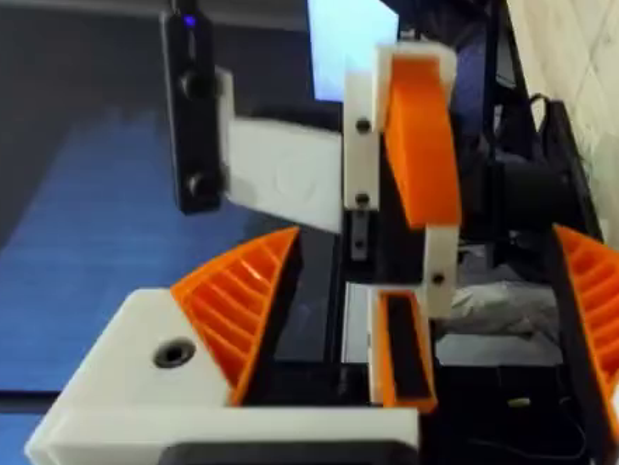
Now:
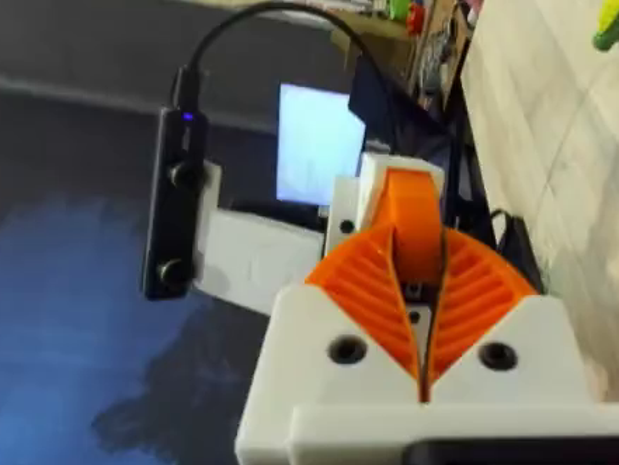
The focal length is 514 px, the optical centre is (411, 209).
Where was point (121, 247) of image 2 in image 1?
hidden
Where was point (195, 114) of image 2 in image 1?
[198, 17]
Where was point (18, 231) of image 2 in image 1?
[79, 148]
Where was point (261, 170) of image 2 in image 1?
[298, 71]
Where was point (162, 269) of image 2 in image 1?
[190, 183]
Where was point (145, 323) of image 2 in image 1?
[207, 228]
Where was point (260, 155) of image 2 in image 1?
[295, 55]
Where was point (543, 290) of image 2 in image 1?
[585, 176]
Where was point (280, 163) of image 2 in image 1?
[315, 61]
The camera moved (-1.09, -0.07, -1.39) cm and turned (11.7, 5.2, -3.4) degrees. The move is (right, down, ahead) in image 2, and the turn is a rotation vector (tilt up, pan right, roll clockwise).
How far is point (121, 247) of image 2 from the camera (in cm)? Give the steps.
Match in image 1: hidden, so can't triangulate
Depth by eye ≈ 221.9 cm
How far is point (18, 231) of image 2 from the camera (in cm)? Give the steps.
Match in image 1: (79, 148)
Lens distortion: small
Without the rotation = (79, 148) rotated by (-11.7, -5.2, 3.4) degrees = (13, 231)
Shift in x = 13 - 18 = -5 px, too small to triangulate
Depth by eye ≈ 215.6 cm
